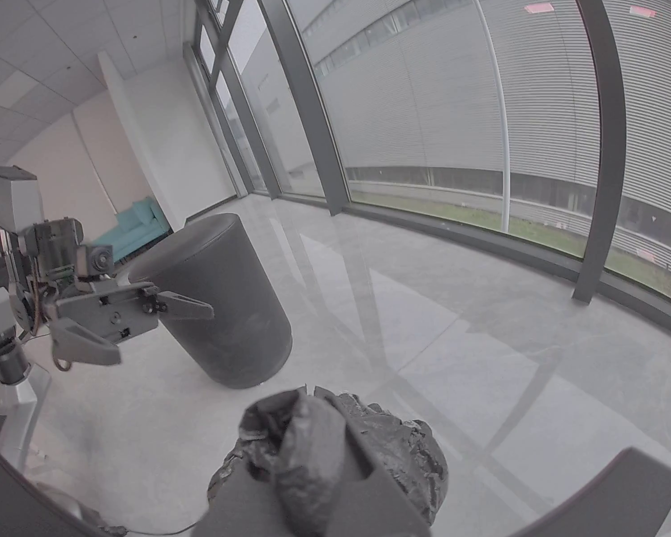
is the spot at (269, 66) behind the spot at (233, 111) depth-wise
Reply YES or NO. NO
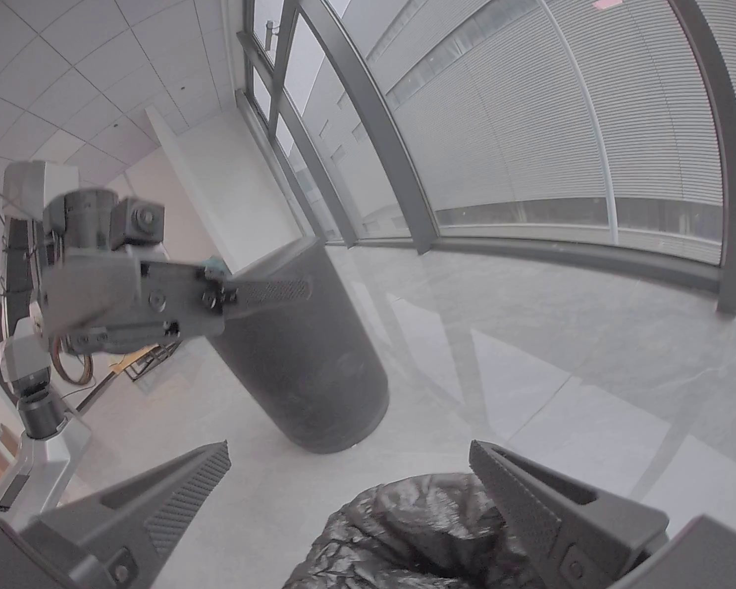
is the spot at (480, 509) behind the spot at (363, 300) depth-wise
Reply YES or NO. NO
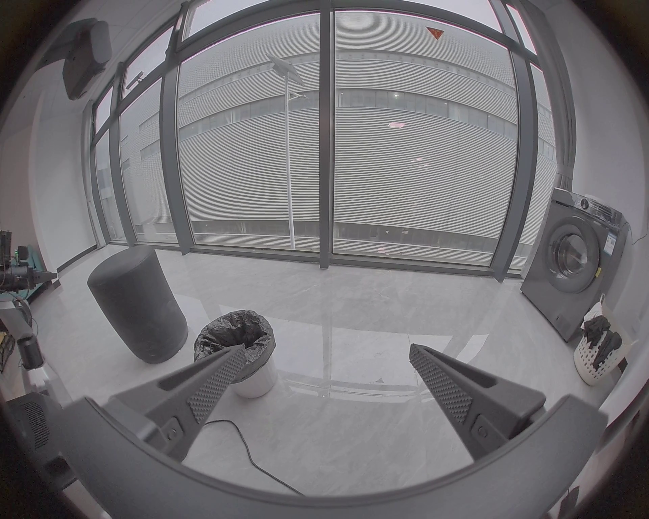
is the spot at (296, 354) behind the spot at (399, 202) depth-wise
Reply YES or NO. NO
